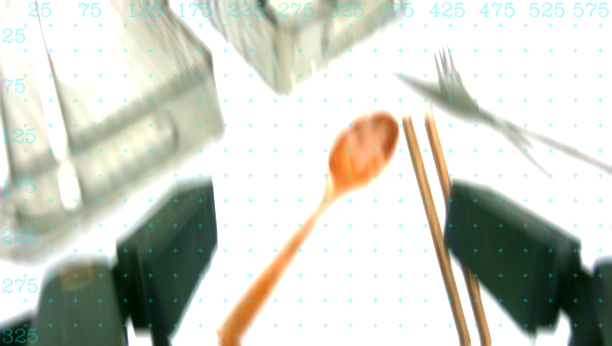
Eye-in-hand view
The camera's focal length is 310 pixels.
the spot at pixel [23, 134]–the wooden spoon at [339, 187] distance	0.213 metres
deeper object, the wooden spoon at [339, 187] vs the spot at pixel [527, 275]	The wooden spoon at [339, 187]
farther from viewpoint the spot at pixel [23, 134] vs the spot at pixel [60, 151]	The spot at pixel [23, 134]
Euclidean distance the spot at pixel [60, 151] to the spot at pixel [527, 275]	0.167 metres
